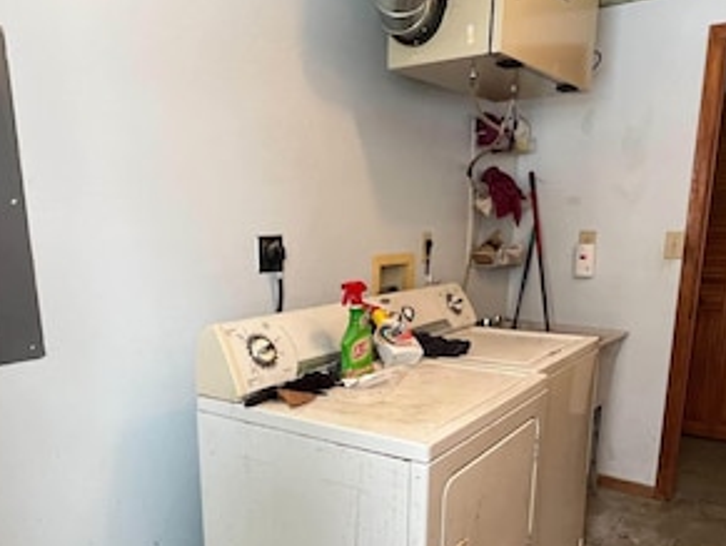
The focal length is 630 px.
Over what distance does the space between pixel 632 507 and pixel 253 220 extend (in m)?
2.25

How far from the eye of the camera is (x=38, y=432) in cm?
138

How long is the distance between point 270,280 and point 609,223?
1807mm

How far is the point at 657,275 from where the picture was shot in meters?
2.94

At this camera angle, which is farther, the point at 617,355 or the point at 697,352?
the point at 697,352

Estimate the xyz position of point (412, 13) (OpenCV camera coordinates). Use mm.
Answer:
(142, -747, 2054)

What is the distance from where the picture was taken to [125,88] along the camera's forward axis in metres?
1.57

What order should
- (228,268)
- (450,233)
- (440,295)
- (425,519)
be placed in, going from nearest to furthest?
(425,519) < (228,268) < (440,295) < (450,233)

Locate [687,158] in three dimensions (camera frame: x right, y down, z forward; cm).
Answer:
(137, -45, 286)

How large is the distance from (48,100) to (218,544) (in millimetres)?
1114

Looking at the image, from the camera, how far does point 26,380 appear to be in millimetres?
1361

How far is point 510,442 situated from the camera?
1565 mm

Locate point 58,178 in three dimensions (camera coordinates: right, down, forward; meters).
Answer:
(-0.68, -0.20, 1.43)

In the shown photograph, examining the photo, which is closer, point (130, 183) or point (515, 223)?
point (130, 183)

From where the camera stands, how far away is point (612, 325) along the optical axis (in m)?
3.06

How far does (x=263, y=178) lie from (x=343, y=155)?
412 millimetres

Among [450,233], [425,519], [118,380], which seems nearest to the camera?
[425,519]

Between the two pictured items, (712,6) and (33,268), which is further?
(712,6)

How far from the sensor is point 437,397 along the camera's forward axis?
1.52 m

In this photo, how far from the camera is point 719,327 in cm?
386

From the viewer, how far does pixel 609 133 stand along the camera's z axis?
3036 millimetres

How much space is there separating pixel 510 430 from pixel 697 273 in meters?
1.73

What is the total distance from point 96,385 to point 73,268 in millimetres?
287
